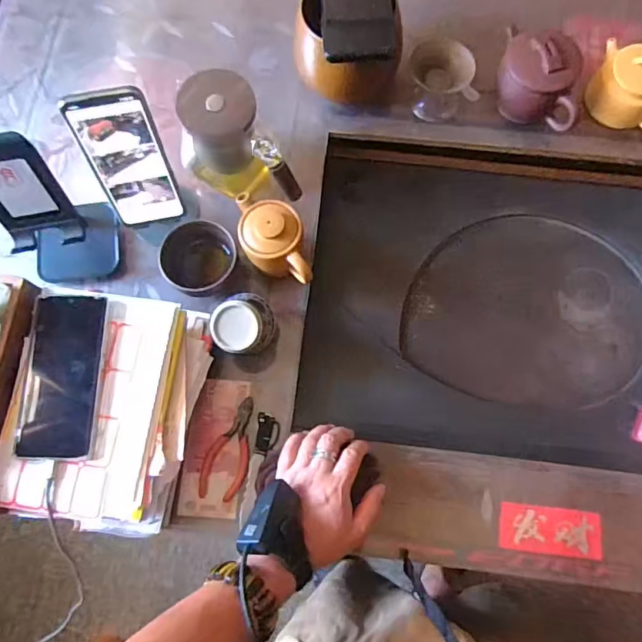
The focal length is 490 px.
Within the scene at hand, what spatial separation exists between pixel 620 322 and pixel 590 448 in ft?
0.546

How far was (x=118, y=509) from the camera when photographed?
1.531 feet

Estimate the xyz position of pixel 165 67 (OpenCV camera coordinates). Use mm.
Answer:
(-219, -354, 703)

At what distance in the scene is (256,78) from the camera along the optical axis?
0.720 meters

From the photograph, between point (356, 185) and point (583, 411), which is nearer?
point (583, 411)

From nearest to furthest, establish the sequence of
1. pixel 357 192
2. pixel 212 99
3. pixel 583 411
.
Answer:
pixel 212 99
pixel 583 411
pixel 357 192

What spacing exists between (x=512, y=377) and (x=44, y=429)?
538 mm

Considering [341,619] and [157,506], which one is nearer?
[157,506]

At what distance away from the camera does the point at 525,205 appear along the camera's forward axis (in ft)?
2.191

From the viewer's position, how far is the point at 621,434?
1.887 feet

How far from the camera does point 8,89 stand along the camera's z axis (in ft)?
2.266

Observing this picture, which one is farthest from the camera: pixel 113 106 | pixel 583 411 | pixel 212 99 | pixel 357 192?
pixel 357 192

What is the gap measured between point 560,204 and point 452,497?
416 millimetres

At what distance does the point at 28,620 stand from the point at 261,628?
1.142 m

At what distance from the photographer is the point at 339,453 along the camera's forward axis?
50.7 centimetres

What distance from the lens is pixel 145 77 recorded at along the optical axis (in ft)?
2.292

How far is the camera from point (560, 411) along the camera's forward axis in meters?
0.599

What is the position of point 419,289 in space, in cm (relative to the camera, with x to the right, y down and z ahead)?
(13.0, -4.1, 65.0)

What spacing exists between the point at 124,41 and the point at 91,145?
323mm

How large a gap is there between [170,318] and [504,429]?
0.420 meters

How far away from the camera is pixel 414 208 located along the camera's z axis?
66.6 centimetres

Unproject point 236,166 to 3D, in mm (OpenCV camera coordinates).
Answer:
(-99, -181, 586)

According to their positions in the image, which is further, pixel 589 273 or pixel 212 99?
pixel 589 273
